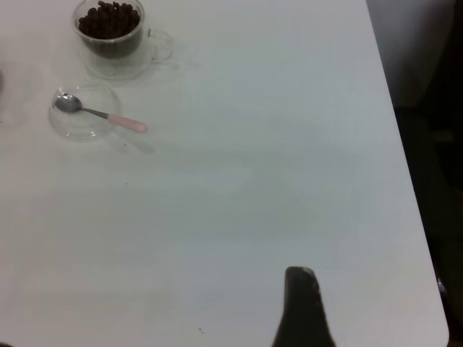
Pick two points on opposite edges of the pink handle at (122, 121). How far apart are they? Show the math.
Physical span ≈ 5.4 cm
Opposite edges: (107, 116), (146, 129)
Span in pixels = √((146 − 107)² + (129 − 116)²) = 41 px
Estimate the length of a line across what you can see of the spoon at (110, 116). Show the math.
Physical span ≈ 12.5 cm
Opposite edges: (56, 99), (147, 129)
Span in pixels = √((147 − 56)² + (129 − 99)²) = 96 px
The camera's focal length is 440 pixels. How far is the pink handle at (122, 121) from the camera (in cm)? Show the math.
Depth = focal length × physical span ÷ span in pixels = 440 × 5.4 ÷ 41 = 58.0 cm
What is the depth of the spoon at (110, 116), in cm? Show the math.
Depth = focal length × physical span ÷ span in pixels = 440 × 12.5 ÷ 96 = 57.3 cm
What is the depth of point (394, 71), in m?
0.965
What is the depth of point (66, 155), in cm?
53.2
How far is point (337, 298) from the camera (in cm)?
45.9
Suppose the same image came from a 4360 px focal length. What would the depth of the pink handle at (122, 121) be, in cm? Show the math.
Depth = focal length × physical span ÷ span in pixels = 4360 × 5.4 ÷ 41 = 574.2 cm
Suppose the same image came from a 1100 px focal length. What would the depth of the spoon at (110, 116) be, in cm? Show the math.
Depth = focal length × physical span ÷ span in pixels = 1100 × 12.5 ÷ 96 = 143.2 cm
